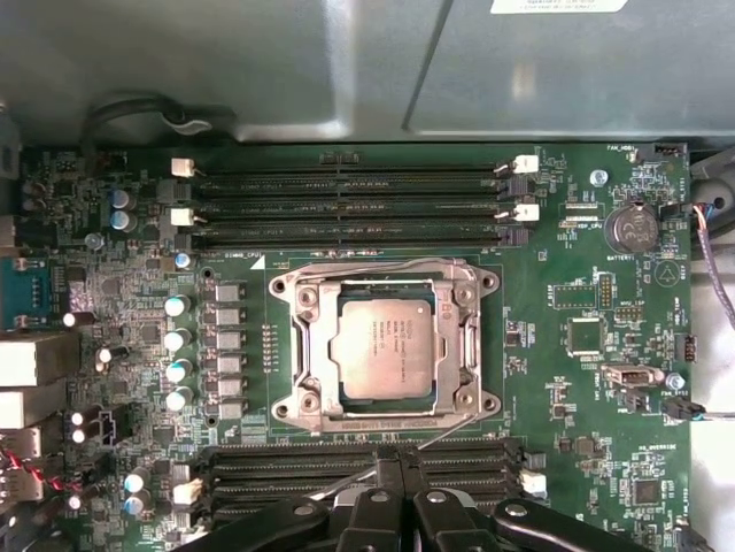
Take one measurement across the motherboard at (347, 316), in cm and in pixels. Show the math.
True span ≈ 14.7 cm
Edge pixels: (347, 145), (348, 475)
Span in the image = √((348 − 347)² + (475 − 145)²) = 330 px
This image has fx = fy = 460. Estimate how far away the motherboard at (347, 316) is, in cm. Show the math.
Depth = focal length × true span ÷ span in the image = 460 × 14.7 ÷ 330 = 20.5 cm
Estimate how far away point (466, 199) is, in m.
0.20
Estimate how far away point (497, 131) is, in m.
0.20
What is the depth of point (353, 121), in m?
0.18
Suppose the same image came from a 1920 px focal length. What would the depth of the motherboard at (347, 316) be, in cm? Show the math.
Depth = focal length × true span ÷ span in the image = 1920 × 14.7 ÷ 330 = 85.5 cm
